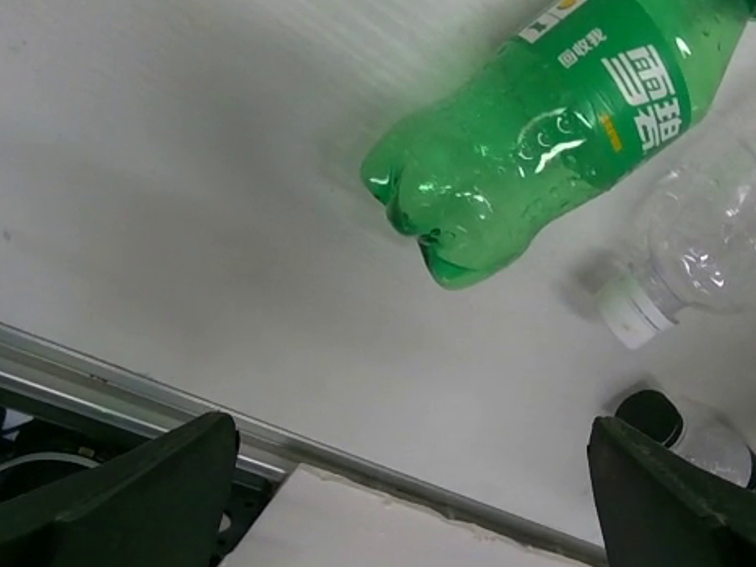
1. Sweeping sideways from the photo's centre, which direction gets you to the edge without ever passing the green bottle near [618, 67], right or left?
A. left
B. right
A. left
2. To drag the white cap near [630, 311] toward the centre of the photo, which way should it be pulled, left or right?
A. right
B. left
B. left
